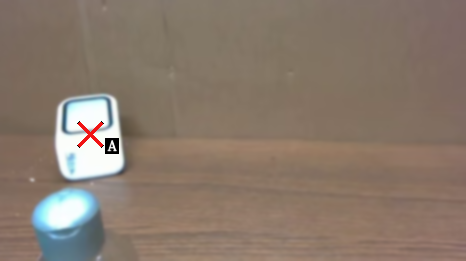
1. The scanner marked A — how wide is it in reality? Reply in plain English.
I'd put it at 0.090 metres.
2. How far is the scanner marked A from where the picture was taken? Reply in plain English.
Roughly 0.517 metres from the viewpoint.
